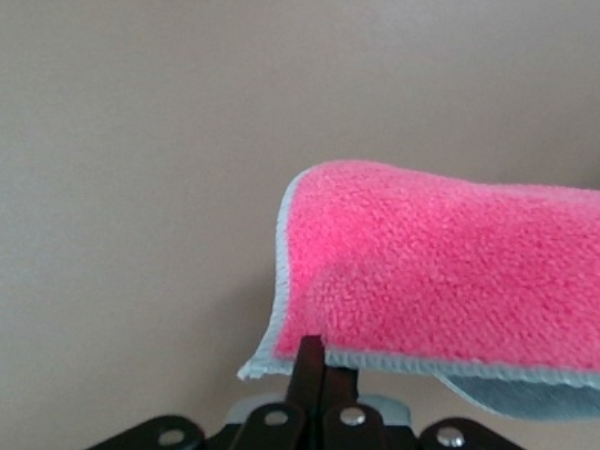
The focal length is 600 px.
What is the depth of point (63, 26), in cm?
38.5
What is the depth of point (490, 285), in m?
0.17
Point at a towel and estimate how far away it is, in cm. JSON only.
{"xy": [556, 302], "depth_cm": 16.9}
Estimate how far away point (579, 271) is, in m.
0.18
